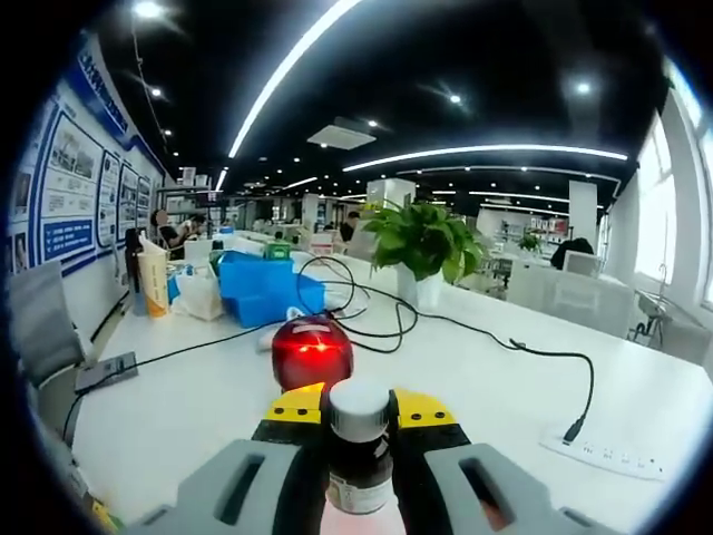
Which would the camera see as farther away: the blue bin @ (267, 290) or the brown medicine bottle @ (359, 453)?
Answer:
the blue bin
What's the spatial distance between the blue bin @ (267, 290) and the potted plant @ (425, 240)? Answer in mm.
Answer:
Close to 397 millimeters.
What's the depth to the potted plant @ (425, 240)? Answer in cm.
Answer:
Roughly 58.9 centimeters from the viewpoint.
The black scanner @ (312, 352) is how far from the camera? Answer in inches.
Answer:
8.4 inches.
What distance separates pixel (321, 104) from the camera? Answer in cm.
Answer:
About 282.0 centimeters from the camera.
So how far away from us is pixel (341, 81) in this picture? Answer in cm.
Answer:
The depth is 226.3 centimeters.
